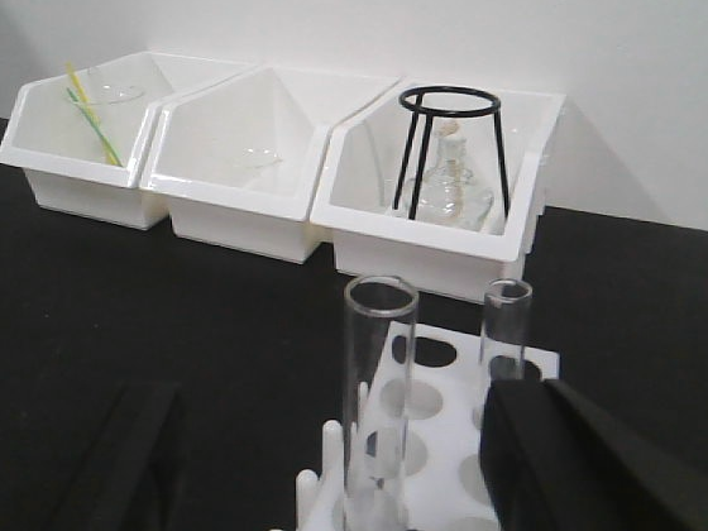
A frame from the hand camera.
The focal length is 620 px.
What's the spatial distance between the surface at [554, 297] and the surface at [551, 129], in centimeters? Leave out the unit.
=> 13.3
For the log: distance between the surface at [81, 14] and the surface at [177, 290], in centimeters? Leave out the unit.
=> 45.5
What's the distance between the surface at [258, 451] and the surface at [171, 316], in centimeters? Leave out the unit.
=> 15.3
